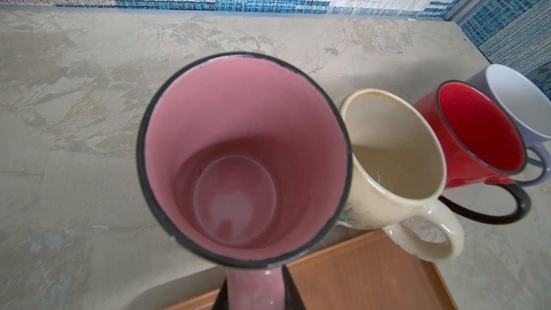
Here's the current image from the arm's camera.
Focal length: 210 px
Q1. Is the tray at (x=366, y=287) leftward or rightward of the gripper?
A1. right

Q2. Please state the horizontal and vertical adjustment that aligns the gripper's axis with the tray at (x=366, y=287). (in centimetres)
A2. 9.6 centimetres right / 10.2 centimetres down

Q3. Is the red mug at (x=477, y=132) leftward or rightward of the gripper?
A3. right

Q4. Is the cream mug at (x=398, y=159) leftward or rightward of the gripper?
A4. right

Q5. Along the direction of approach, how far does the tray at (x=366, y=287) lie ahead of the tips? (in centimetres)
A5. about 4.5 centimetres

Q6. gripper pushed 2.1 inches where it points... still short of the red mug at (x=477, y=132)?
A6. yep

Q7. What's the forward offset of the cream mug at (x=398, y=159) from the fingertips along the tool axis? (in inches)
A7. about 3.3 inches

